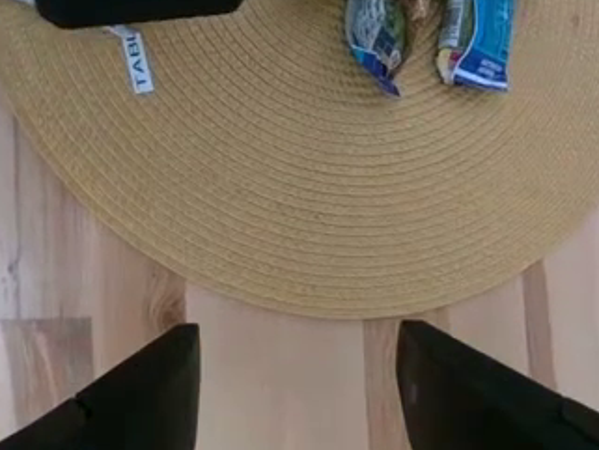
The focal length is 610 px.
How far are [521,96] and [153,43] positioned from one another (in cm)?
19.5

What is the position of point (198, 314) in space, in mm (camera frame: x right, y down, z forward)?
(-48, 43, 284)

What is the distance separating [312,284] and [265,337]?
0.03m

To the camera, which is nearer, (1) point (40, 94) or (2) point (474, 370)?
(2) point (474, 370)

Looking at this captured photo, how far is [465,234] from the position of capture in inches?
12.62

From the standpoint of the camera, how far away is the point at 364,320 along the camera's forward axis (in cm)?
30.3

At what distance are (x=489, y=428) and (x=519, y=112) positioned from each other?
28.9 centimetres

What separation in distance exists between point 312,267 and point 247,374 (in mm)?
60

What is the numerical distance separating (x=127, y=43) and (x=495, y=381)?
0.839ft

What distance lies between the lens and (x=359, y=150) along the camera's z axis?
310mm

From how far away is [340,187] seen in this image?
0.31 m

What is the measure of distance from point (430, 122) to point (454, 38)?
0.141 ft

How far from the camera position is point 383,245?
30.9 cm

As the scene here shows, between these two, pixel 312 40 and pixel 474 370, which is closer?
pixel 474 370

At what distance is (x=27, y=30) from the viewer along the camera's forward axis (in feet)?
0.91

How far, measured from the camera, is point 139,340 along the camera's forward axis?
276 millimetres

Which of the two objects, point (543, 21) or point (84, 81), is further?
point (543, 21)

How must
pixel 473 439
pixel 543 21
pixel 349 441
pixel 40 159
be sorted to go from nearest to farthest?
pixel 473 439 → pixel 40 159 → pixel 349 441 → pixel 543 21

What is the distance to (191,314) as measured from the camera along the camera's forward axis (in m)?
0.28

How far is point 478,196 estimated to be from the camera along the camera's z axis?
0.32 metres

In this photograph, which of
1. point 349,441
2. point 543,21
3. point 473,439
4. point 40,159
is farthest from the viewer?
point 543,21

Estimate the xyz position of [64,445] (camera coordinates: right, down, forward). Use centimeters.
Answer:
(-2.5, 2.3, 6.1)

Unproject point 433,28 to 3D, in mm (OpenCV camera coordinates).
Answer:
(69, -102, 325)
